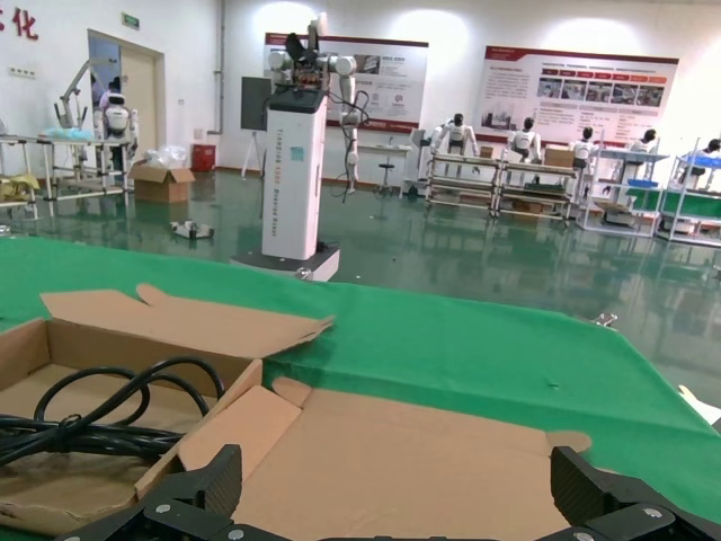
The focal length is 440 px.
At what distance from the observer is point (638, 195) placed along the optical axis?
215.04 inches

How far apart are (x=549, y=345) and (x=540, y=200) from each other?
5674 mm

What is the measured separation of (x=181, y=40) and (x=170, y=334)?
706.1 cm

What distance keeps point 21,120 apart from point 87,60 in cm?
109.5

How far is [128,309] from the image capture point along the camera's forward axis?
58.4cm

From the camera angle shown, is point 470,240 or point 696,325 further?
point 470,240

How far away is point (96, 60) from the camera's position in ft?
16.939

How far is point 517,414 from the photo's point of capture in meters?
0.461

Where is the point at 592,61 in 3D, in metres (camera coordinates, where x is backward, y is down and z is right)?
(-5.757, -2.793, 3.019)

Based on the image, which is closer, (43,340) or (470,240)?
(43,340)

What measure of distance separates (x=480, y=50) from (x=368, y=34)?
1.559m

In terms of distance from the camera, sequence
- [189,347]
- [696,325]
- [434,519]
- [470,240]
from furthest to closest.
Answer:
[470,240]
[696,325]
[189,347]
[434,519]

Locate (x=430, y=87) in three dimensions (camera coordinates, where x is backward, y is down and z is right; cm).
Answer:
(-620.1, -262.1, 95.7)

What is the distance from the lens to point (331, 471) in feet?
1.120

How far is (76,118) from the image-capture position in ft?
16.555

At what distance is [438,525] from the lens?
30.1 centimetres

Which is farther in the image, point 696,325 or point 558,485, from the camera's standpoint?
point 696,325

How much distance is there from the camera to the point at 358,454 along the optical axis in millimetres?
369

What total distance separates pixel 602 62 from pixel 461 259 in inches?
153.55

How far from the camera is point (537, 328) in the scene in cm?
67.9

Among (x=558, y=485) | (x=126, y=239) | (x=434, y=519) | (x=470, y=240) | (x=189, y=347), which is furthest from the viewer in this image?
(x=470, y=240)

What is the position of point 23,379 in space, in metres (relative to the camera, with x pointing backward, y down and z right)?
(-0.452, 0.110, -0.352)

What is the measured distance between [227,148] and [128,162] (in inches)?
78.41
